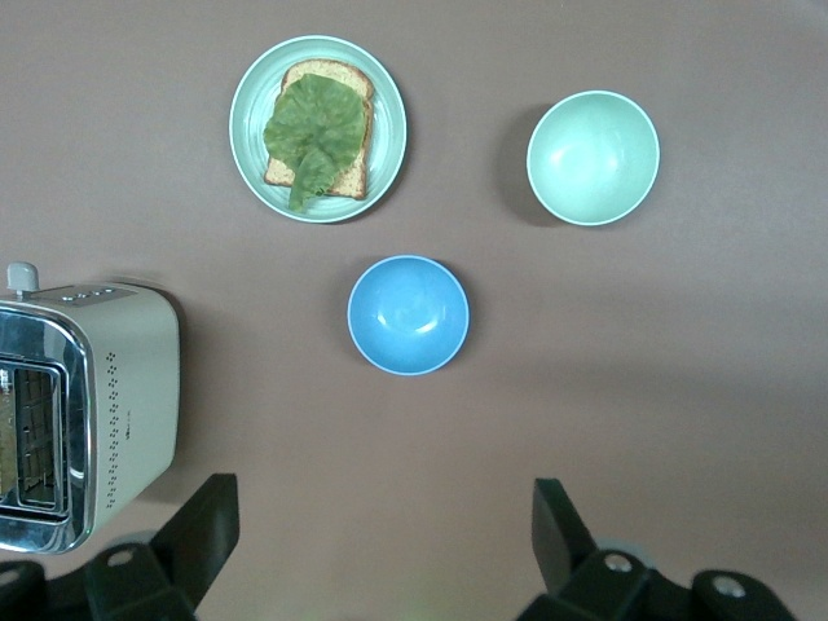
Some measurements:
[request] Of the two upright gridlines in a rule-of-thirds overlay, which one, right or left, is closer to the toaster?
[reply] Left.
[request] Annotating this image, I draw a line starting at the gripper and ending at the toaster. Does it head left or right?
[reply] Left.
